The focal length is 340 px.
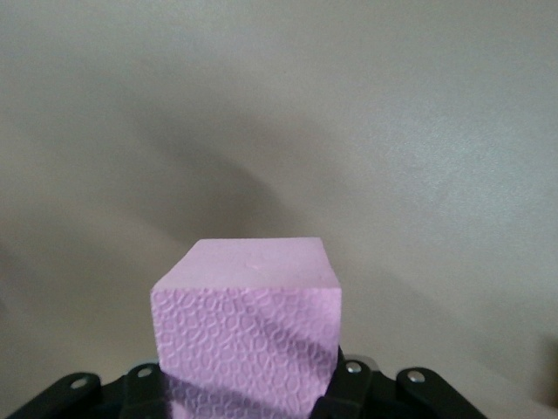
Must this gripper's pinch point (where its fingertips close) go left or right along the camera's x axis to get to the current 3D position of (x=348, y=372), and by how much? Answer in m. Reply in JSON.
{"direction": "right", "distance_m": 0.033}

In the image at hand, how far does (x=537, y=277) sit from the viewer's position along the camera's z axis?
0.252 m

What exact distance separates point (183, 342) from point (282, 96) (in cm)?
19.5

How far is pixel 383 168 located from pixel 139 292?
0.780ft

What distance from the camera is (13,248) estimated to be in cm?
31.8

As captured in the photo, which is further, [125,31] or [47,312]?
[47,312]

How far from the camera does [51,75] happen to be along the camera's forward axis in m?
0.276

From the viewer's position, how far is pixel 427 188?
0.251m

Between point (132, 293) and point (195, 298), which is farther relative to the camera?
point (132, 293)

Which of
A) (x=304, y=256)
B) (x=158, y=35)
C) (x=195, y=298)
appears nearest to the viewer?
(x=195, y=298)

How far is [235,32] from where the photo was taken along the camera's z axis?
248 mm

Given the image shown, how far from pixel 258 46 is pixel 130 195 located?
0.527 ft

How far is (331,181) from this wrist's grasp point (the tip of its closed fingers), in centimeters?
13.6

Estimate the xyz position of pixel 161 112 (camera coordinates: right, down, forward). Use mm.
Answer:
(-95, -79, 268)

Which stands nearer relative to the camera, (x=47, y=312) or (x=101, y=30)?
(x=101, y=30)

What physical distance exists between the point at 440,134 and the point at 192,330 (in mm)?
217

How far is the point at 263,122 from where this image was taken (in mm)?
258

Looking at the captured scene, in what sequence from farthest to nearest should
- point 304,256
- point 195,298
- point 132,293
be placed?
point 132,293
point 304,256
point 195,298

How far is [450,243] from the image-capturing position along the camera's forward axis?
25.6 cm

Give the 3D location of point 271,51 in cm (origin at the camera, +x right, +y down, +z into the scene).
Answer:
(-0.7, -11.7, 24.7)

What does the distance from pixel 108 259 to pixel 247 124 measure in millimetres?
177

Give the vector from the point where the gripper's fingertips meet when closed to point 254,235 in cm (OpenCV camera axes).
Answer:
(-1.1, -4.0, 11.5)

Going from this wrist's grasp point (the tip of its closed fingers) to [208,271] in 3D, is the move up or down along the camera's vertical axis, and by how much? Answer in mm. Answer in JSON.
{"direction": "up", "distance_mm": 38}

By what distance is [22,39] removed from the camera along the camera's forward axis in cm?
27.3

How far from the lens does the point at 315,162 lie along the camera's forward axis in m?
0.259

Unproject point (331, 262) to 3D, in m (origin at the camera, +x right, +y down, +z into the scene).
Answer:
(0.041, 0.042, 0.274)

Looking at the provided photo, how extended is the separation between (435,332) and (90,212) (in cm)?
31.1
